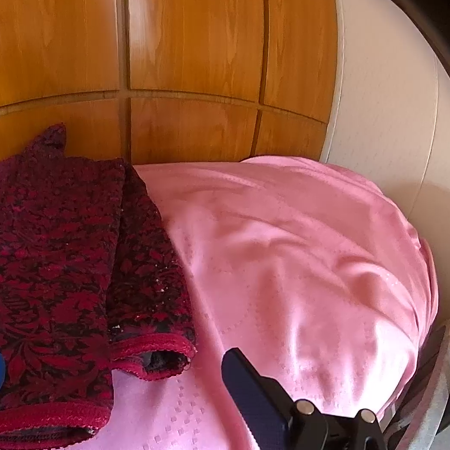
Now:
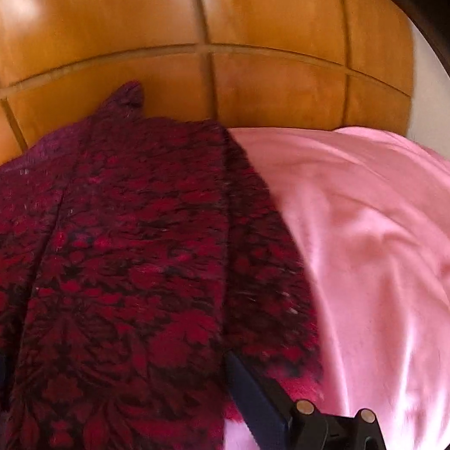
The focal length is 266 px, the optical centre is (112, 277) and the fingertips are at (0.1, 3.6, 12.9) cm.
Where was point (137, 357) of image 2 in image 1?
[43, 318]
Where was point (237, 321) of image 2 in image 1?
[120, 301]
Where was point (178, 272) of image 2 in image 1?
[73, 269]
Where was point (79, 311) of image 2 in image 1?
[4, 293]
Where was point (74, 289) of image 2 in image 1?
[0, 280]
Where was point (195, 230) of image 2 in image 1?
[90, 243]
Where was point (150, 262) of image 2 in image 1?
[54, 263]
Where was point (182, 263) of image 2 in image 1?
[77, 264]
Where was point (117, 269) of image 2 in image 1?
[31, 268]
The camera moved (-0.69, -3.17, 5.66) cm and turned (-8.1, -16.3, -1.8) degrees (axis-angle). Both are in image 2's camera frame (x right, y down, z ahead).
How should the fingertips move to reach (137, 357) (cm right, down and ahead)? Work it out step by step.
In image 1: (43, 318)
Lens distortion: small
With the camera's turn undone = (43, 318) rotated by (8.1, 16.3, 1.8) degrees = (120, 278)
Disparity in y = 278 − 357 = -79 px
Pixels from centre = 278 − 277 = 1 px
Depth = (focal length × move down − pixels from centre × move ahead) ÷ disparity = (266 × (-3.17) − 1 × 5.66) ÷ (-79) = (-843.22 − 5.66) ÷ (-79) = -848.88 ÷ (-79) = 10.7 cm
Right of the camera = (x − centre x) × depth ÷ focal length = (137 − 112) × 10.7 ÷ 266 = 1.0 cm
Down from the camera = (y − centre y) × depth ÷ focal length = (357 − 277) × 10.7 ÷ 266 = 3.2 cm
From the fingertips = (right, down, depth) − fingertips = (1.0, 3.2, 10.7) − (0.1, 3.6, 12.9) = (0.9, -0.4, -2.2) cm
Between the fingers? yes
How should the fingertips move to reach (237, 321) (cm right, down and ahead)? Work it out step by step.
In image 1: (120, 301)
Lens distortion: too large to triangulate
Depth ≈ 12.3 cm
Right of the camera ≈ 6.3 cm
Down from the camera ≈ 2.3 cm
From the fingertips = (right, down, depth) − fingertips = (6.3, 2.3, 12.3) − (0.1, 3.6, 12.9) = (6.2, -1.3, -0.6) cm
Between the fingers? no
